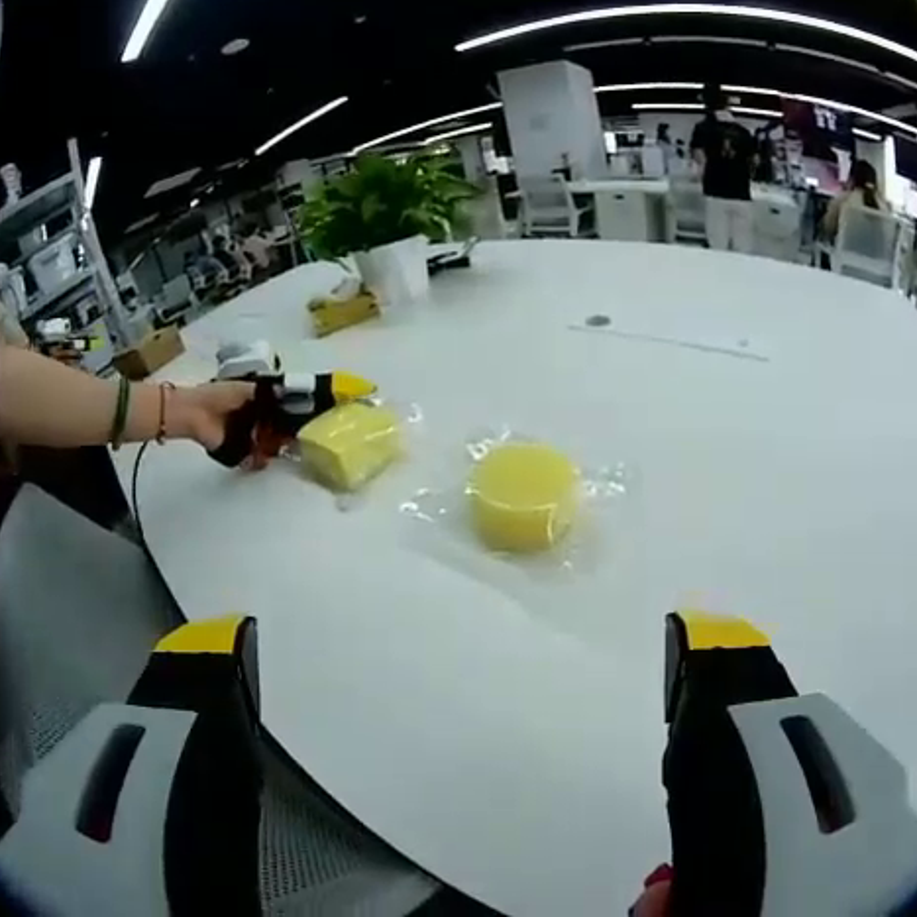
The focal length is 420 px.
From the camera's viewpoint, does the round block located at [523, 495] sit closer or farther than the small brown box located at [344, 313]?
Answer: closer
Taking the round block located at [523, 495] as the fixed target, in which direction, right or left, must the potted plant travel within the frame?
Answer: right
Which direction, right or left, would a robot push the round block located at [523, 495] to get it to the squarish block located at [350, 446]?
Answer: left
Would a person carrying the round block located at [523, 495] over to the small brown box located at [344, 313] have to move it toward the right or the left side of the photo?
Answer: left
